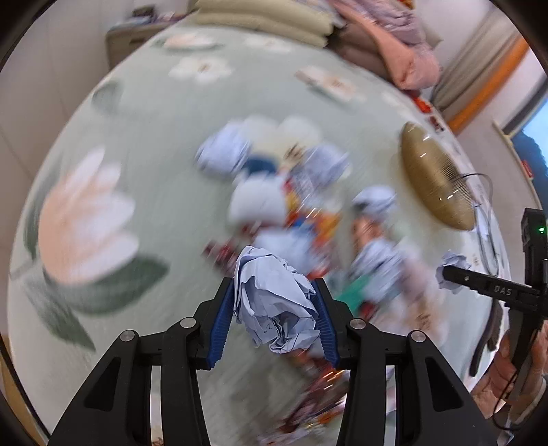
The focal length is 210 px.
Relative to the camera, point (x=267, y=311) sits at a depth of 10.3 cm.
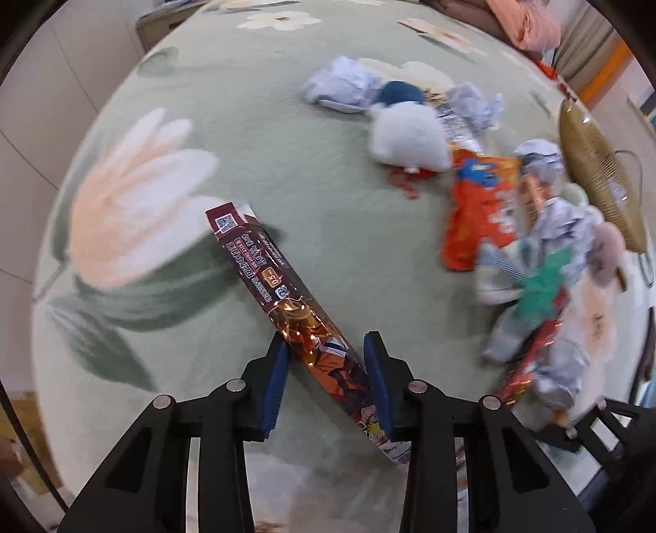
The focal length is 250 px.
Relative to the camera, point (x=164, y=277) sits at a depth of 13.1 cm.
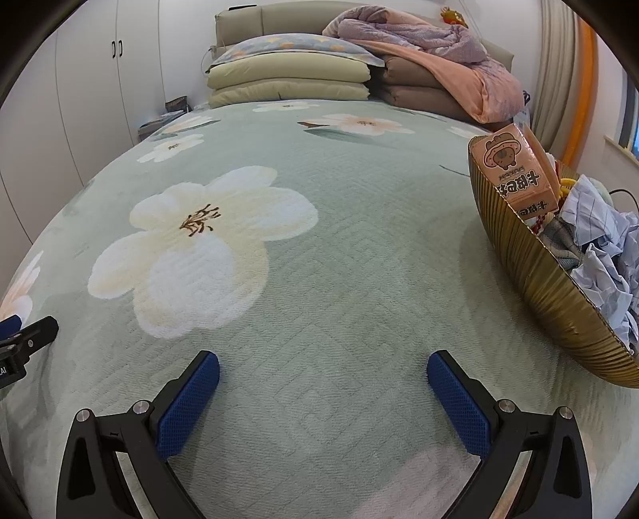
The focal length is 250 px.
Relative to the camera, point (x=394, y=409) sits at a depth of 9.1 cm.
